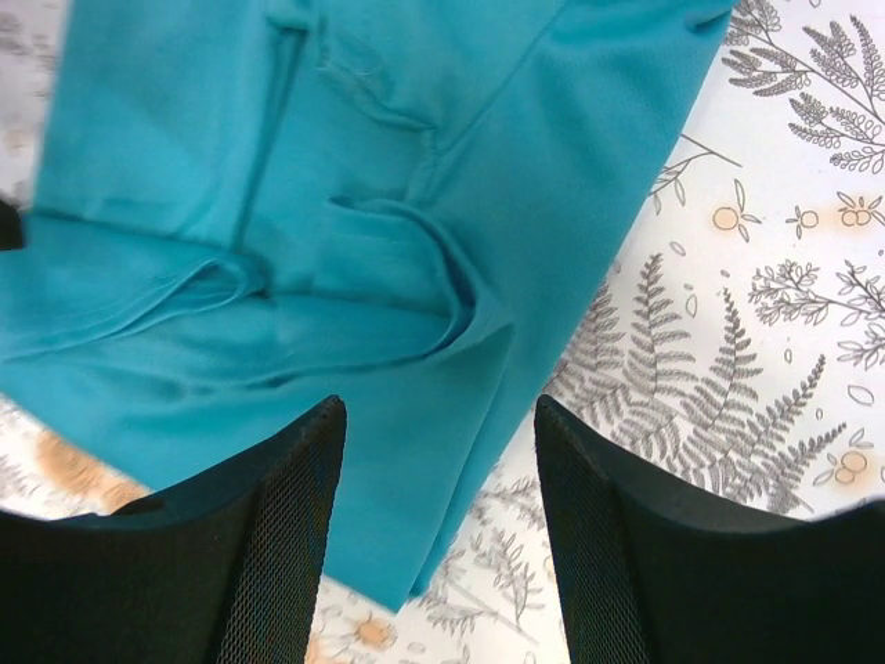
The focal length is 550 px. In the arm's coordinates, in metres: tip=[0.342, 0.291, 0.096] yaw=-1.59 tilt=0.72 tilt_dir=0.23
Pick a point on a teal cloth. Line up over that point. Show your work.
Teal cloth: at (369, 201)
Where the gripper would land: (471, 361)
Offset right in the image ≈ -0.042 m
Offset up in the image ≈ 0.060 m
Image right, in the arm's axes = (cos(yaw), sin(yaw)) = (cos(-1.59), sin(-1.59)) = (-0.019, -1.000)
Image up, in the arm's axes = (-sin(yaw), cos(yaw)) = (1.000, -0.019)
Move = offset right × image right + offset up × image up = -0.042 × (-0.019, -1.000) + 0.060 × (1.000, -0.019) = (0.061, 0.041) m
Target = tip + move = (0.342, 0.291) + (0.061, 0.041) = (0.403, 0.332) m
Length of the move = √(0.061² + 0.041²) = 0.073 m
Lined up to begin with (within 0.02 m)? 0.073 ≥ 0.02, so no
